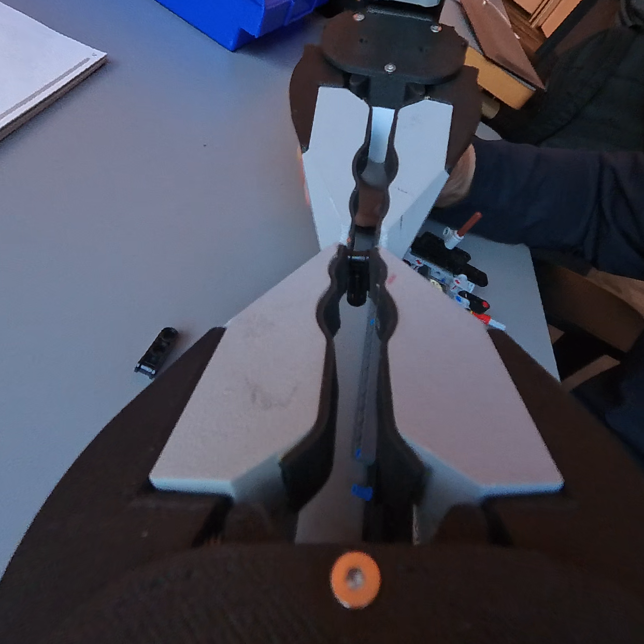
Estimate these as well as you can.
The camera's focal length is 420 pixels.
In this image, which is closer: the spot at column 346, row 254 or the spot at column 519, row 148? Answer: spot at column 346, row 254
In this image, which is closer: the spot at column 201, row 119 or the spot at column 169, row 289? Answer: spot at column 169, row 289
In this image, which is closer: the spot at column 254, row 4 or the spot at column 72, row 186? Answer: spot at column 72, row 186
